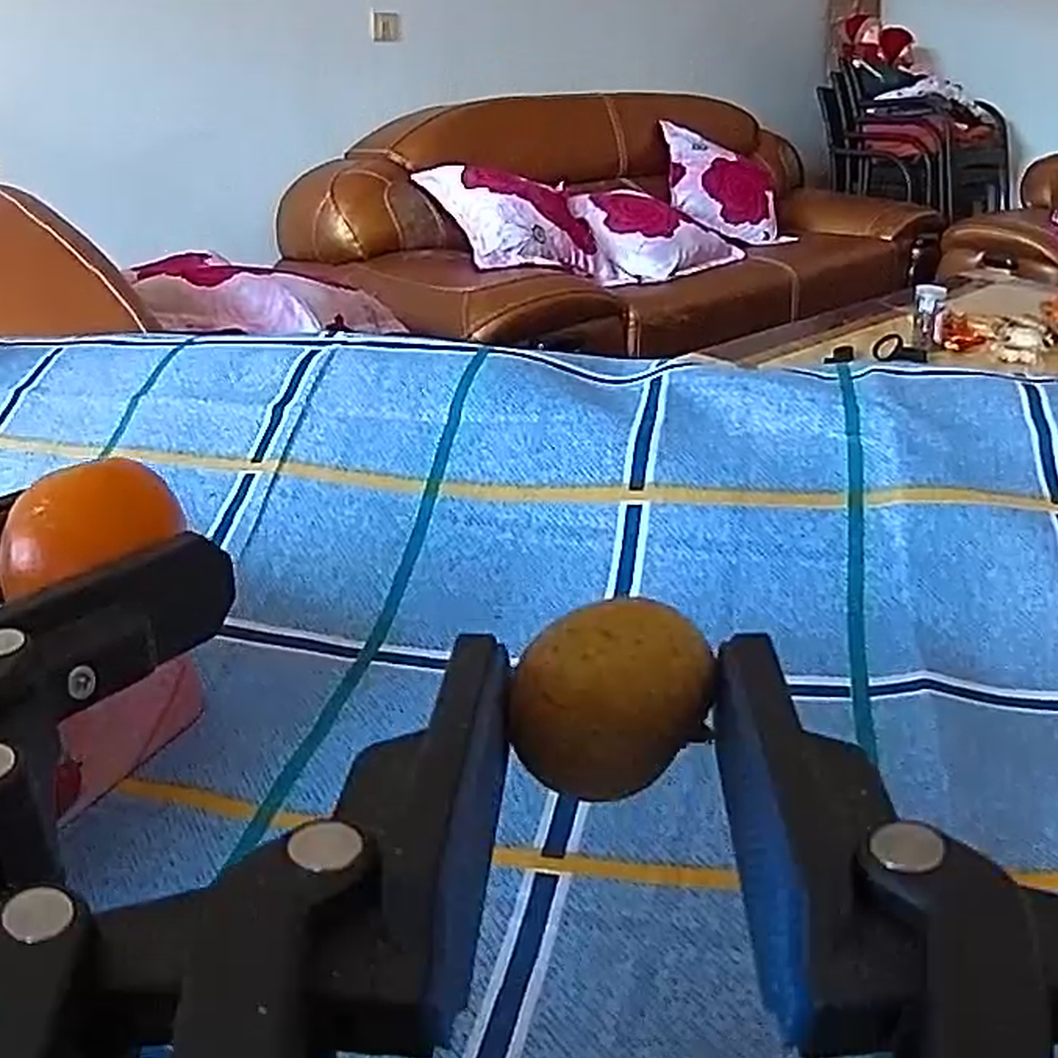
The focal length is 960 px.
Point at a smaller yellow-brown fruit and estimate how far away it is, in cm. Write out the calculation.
Pixel: (613, 699)
Edge pixels: (527, 769), (692, 621)
Apparent size = sqrt((692 - 527)**2 + (769 - 621)**2) = 222 px
Physical size ~ 2.8 cm
Depth = focal length * physical size / apparent size = 960 * 2.8 / 222 = 12.1 cm
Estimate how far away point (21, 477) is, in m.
0.376
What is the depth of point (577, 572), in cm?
33.3
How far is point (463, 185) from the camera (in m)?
2.383
